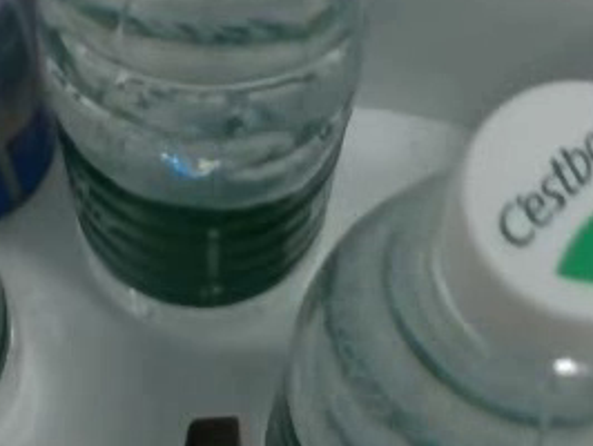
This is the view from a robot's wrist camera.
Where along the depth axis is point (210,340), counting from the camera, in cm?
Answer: 33.4 cm
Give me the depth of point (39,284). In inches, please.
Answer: 13.4 in
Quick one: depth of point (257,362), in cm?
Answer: 33.5 cm
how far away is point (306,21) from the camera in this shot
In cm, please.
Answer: 22.0 cm
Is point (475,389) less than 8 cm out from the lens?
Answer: nope
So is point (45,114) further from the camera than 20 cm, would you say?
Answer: yep
